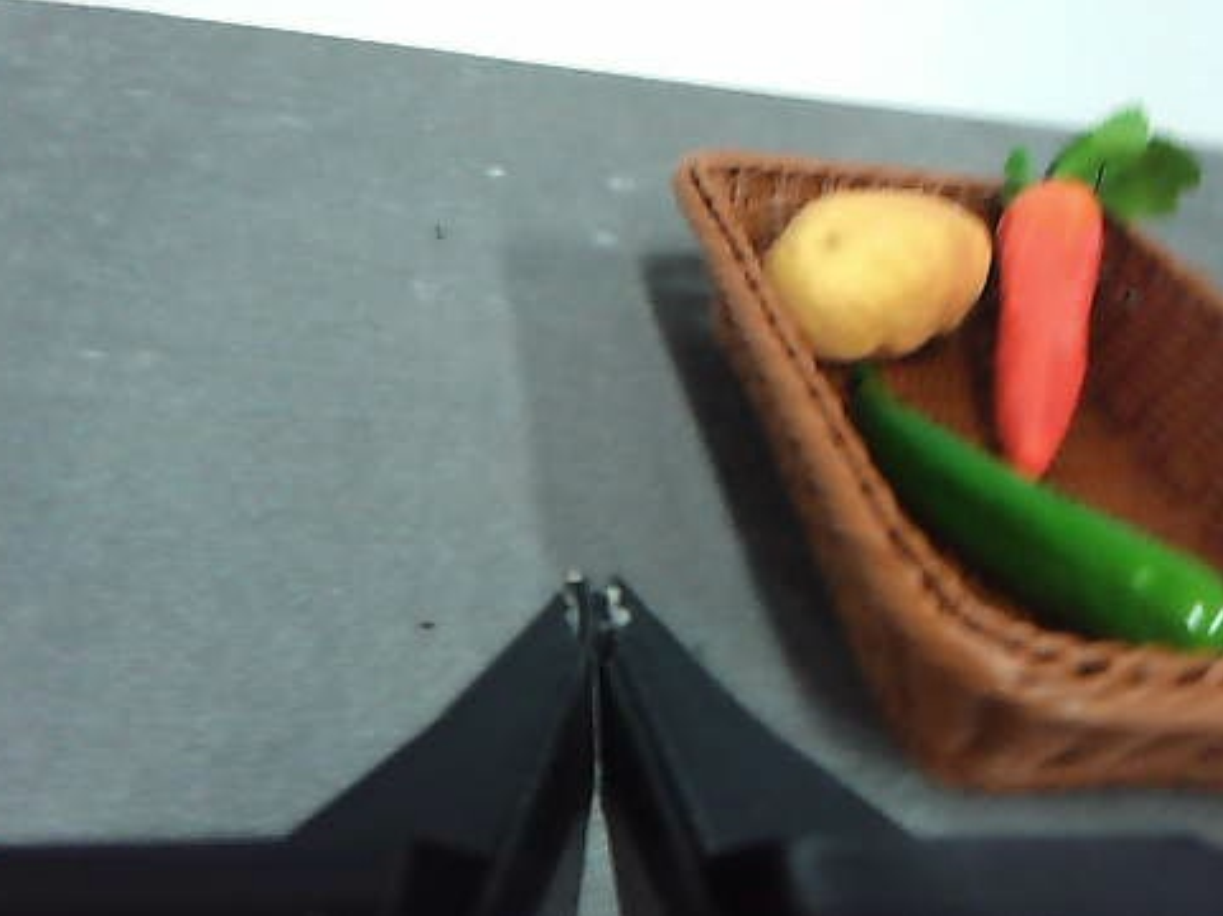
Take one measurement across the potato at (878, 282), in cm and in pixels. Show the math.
Physical size ≈ 6.4 cm
Edges: (878, 189), (878, 357)
Size in pixels = 357 - 189 = 168 px
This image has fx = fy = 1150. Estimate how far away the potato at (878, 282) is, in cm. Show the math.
Depth = focal length · physical size / size in pixels = 1150 · 6.4 / 168 = 43.8 cm
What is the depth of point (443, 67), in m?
0.70
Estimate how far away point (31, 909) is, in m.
0.05
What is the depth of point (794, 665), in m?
0.31
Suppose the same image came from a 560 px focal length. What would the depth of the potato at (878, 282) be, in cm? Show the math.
Depth = focal length · physical size / size in pixels = 560 · 6.4 / 168 = 21.3 cm
